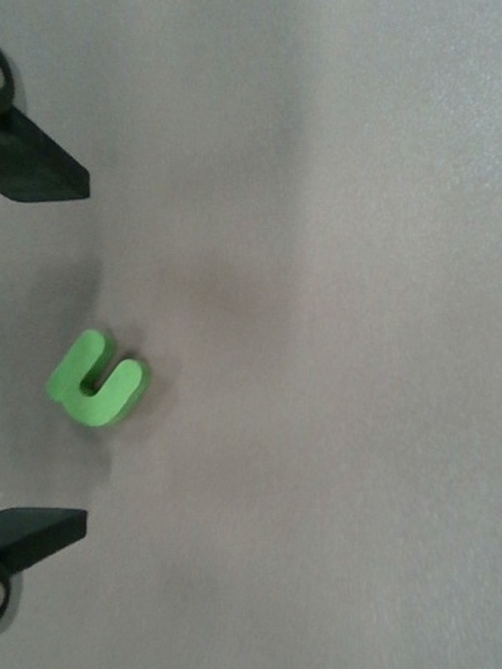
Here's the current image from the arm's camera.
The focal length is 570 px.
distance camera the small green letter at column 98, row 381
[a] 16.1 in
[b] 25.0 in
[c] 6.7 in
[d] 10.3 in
[c] 6.7 in

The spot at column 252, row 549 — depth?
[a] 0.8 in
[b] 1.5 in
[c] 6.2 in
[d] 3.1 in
[c] 6.2 in

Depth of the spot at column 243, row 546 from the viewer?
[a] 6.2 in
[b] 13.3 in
[a] 6.2 in

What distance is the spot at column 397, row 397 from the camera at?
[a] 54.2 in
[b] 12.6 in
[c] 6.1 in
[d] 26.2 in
[c] 6.1 in

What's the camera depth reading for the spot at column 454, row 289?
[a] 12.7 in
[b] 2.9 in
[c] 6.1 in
[c] 6.1 in

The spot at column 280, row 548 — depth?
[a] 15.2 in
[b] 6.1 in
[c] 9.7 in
[b] 6.1 in

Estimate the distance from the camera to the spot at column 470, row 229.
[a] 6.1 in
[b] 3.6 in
[a] 6.1 in

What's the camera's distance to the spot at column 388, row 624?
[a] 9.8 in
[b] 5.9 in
[b] 5.9 in

